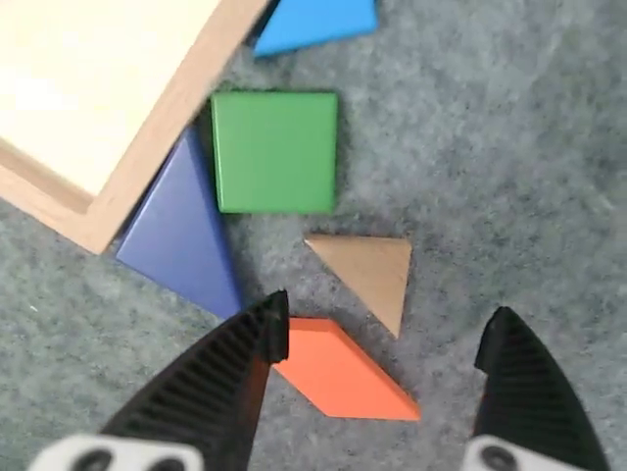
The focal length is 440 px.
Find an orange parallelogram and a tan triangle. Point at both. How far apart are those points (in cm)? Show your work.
Orange parallelogram: pixel (344, 378), depth ≈ 15.7 cm
Tan triangle: pixel (367, 271), depth ≈ 14.7 cm
Gap across the image ≈ 3.9 cm
Depth gap = 15.7 − 14.7 = 1.0 cm
Total distance = √(gap across the image² + depth gap²) = √(3.9² + 1.0²) = 4.0 cm
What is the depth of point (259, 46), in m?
0.121
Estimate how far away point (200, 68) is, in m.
0.121
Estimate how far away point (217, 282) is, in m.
0.143
